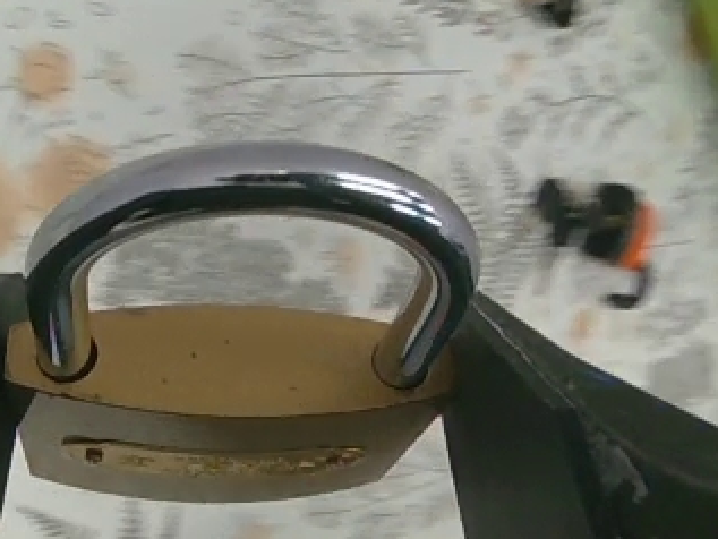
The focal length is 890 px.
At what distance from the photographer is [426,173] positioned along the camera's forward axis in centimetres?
43.3

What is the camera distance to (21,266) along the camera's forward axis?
0.293 meters

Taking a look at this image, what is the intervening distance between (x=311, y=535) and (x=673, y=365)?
1.097 feet

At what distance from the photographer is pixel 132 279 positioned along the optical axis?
0.326m

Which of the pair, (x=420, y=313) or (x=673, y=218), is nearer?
(x=420, y=313)

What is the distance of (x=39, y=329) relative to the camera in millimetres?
116

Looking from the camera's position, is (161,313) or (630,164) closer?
(161,313)

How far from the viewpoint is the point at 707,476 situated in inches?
2.99

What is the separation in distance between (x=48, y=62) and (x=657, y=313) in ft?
1.508

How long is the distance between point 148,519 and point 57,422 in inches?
9.19

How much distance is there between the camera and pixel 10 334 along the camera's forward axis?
0.427ft

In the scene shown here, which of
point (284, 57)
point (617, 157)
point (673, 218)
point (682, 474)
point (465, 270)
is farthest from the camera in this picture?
point (673, 218)

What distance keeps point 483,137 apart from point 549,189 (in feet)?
0.210

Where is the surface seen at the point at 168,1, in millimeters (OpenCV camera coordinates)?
(-70, -99, 315)

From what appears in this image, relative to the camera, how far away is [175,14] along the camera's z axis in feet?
1.045

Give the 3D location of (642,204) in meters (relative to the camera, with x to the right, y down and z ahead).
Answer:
(0.161, -0.038, 0.533)

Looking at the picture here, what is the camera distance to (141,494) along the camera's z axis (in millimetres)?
151
